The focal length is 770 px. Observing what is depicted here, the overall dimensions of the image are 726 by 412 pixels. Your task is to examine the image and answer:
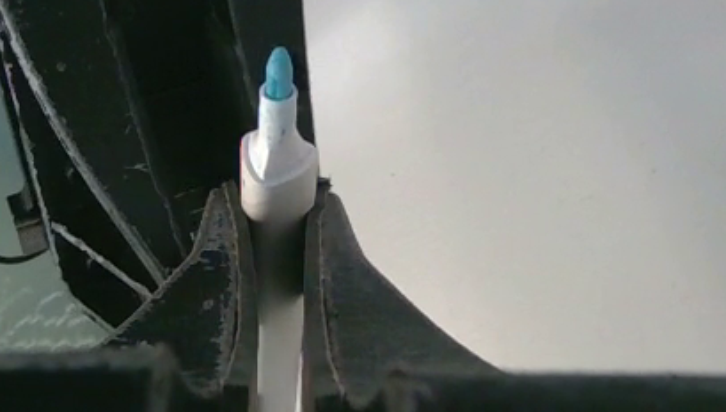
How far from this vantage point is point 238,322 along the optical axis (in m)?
0.087

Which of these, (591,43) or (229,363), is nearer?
(229,363)

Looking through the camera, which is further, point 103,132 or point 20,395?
point 103,132

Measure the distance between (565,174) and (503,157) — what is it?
37 mm

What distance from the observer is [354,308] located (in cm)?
9.0

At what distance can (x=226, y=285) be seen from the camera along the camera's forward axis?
9.6 cm

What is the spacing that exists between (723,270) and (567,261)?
0.066 meters

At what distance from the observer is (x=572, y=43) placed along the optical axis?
0.418m

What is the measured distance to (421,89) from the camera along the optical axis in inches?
18.30

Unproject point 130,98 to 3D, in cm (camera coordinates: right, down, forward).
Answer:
(-5.1, -2.3, 16.2)

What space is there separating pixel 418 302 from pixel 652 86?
6.25 inches

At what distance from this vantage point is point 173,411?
1.40 inches

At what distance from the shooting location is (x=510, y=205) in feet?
1.319

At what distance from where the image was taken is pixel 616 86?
1.292 ft

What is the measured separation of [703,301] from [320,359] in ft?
0.972

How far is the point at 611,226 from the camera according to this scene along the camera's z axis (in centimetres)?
36.8

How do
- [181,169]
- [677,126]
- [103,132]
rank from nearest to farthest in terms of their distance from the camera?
[103,132]
[181,169]
[677,126]

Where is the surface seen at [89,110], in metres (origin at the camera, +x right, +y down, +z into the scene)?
(-0.058, -0.020, 0.156)

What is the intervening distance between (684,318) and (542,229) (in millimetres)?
76

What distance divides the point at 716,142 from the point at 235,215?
29.4 centimetres

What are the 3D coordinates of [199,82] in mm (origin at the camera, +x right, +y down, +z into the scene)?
(-42, -32, 193)

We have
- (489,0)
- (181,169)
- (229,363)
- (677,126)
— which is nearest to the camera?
(229,363)
